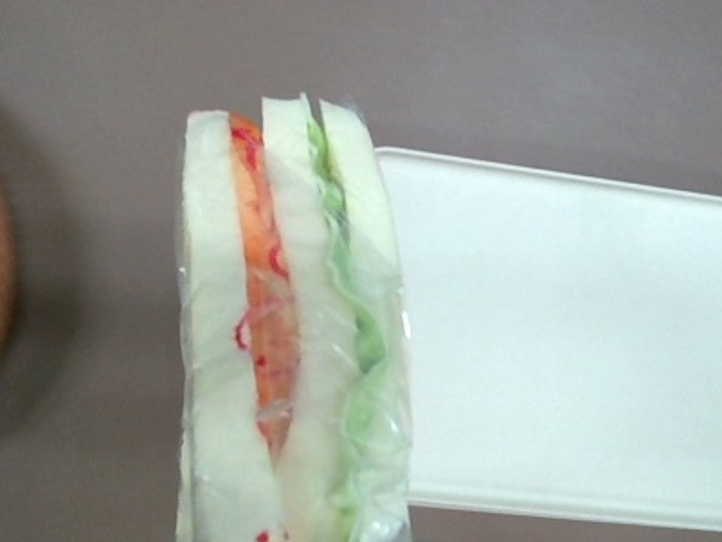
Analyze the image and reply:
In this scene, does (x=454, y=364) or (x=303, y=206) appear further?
(x=454, y=364)

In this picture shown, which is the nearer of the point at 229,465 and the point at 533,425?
the point at 229,465

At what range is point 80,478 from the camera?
0.537 m

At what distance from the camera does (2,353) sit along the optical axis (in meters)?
0.522

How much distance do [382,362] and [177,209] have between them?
1.413 feet

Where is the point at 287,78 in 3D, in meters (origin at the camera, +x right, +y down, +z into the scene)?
(-0.053, -0.138, 0.507)

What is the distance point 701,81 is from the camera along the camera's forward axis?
0.516 m

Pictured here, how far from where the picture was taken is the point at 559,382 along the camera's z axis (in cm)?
54.0

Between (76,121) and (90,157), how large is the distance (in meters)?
0.027

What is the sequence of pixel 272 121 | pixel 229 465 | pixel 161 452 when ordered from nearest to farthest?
pixel 229 465, pixel 272 121, pixel 161 452

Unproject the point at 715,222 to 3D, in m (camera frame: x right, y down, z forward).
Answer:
(0.276, -0.038, 0.529)

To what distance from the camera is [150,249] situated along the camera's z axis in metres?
0.518

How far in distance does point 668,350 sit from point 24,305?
491mm

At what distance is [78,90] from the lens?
19.83 inches

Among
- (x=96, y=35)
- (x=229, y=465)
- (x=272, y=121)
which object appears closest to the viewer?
(x=229, y=465)

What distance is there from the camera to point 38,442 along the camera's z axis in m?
0.532

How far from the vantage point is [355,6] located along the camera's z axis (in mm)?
503

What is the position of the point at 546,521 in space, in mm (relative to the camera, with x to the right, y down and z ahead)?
(150, 203, 555)

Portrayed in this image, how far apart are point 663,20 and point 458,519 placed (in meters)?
0.415

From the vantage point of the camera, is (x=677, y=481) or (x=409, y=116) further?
(x=677, y=481)

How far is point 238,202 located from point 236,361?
0.029 meters

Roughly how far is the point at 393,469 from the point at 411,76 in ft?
1.447

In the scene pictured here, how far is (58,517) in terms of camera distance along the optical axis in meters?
0.540
